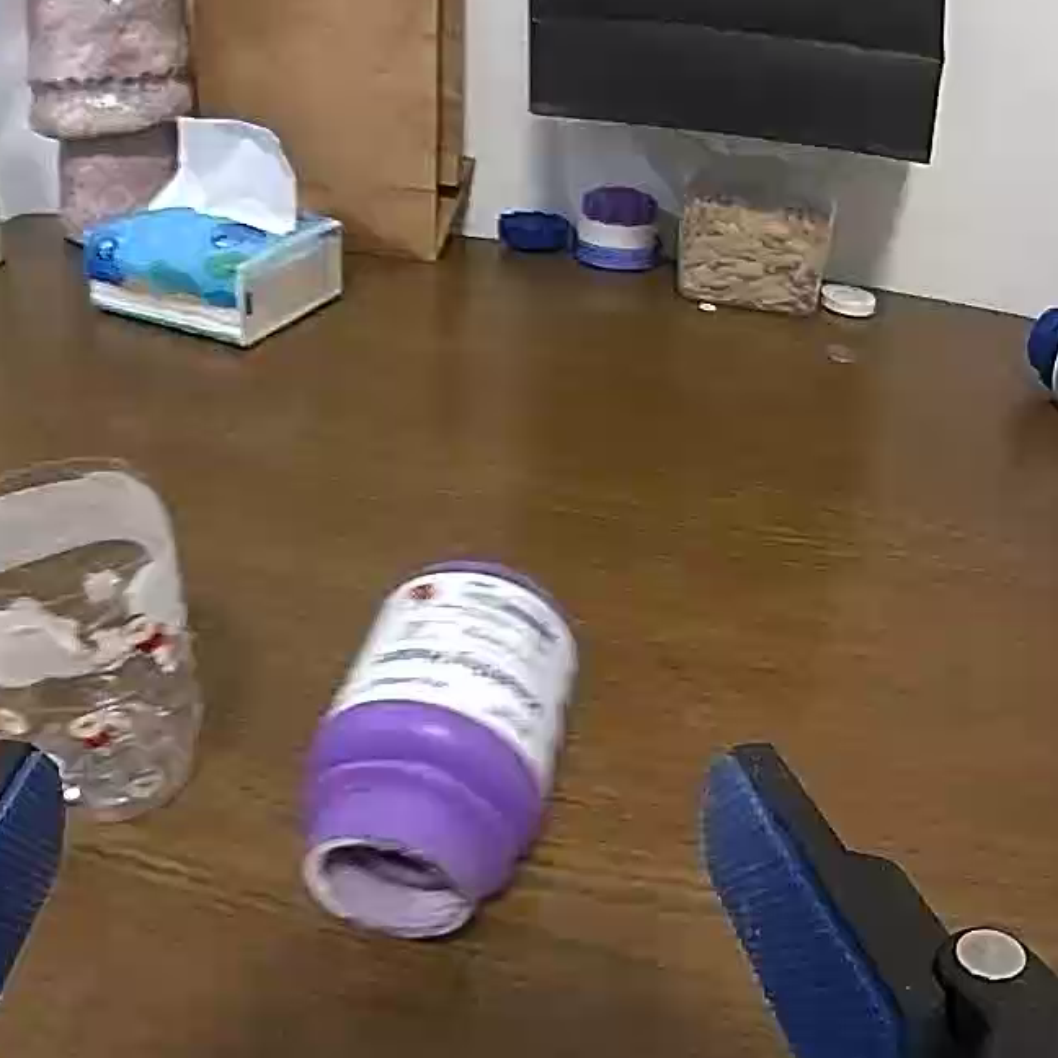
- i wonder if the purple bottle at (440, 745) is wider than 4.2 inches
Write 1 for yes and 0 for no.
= 0
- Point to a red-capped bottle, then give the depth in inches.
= not in frame
